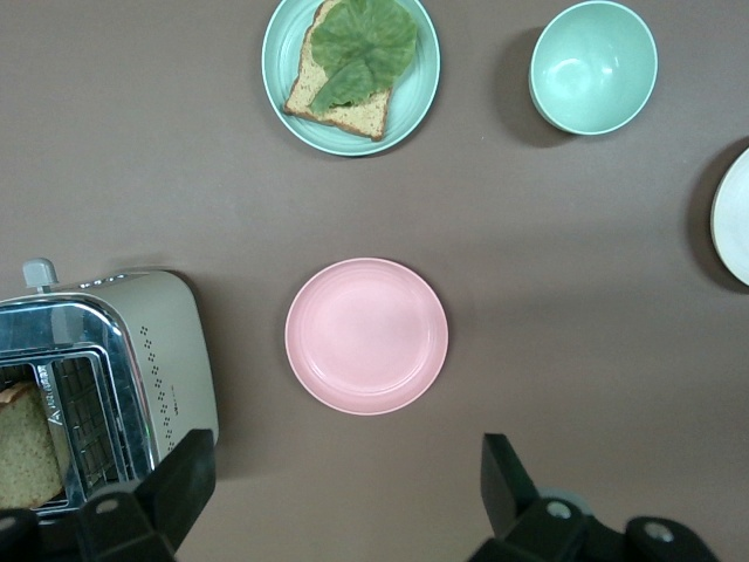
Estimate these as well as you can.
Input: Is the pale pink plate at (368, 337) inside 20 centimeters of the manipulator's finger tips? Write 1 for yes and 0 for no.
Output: 0
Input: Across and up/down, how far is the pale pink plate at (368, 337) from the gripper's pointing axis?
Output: left by 0.3 centimeters / down by 3.8 centimeters
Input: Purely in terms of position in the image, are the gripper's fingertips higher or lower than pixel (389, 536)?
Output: higher
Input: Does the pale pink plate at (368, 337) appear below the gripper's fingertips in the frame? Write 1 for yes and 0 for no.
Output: 0
